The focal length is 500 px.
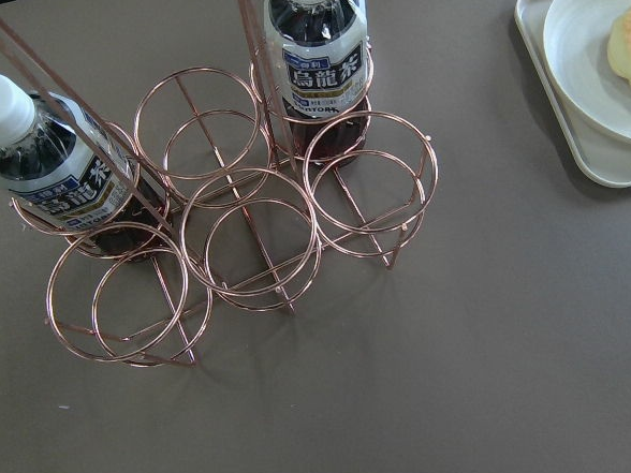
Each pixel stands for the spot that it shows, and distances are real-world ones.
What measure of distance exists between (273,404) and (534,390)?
203 mm

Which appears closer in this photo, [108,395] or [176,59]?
[108,395]

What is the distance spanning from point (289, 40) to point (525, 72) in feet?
0.927

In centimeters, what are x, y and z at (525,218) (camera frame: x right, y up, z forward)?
(18.0, 1.6, 42.4)

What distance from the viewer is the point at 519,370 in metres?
0.388

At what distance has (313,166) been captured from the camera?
1.470ft

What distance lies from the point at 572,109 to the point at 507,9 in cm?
12.7

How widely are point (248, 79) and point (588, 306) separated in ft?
1.187

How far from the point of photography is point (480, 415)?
37.9cm

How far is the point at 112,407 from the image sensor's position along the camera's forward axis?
396mm

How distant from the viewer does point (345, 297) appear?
413mm

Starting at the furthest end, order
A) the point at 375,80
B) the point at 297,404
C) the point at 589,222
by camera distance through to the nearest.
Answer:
the point at 375,80 → the point at 589,222 → the point at 297,404

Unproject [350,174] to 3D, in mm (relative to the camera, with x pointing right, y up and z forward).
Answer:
(31, 56, 447)

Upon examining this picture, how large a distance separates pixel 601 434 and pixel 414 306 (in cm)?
16.7

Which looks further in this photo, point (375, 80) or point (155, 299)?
point (375, 80)

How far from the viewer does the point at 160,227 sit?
38.7cm

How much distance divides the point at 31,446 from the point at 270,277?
22.6 centimetres

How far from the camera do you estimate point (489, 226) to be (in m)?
0.424

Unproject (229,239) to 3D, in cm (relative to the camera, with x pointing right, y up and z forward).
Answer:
(-7.5, -0.3, 43.3)

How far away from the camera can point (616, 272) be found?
1.332 feet

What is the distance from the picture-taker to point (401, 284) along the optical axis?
1.358 ft

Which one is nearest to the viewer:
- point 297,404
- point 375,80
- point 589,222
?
point 297,404
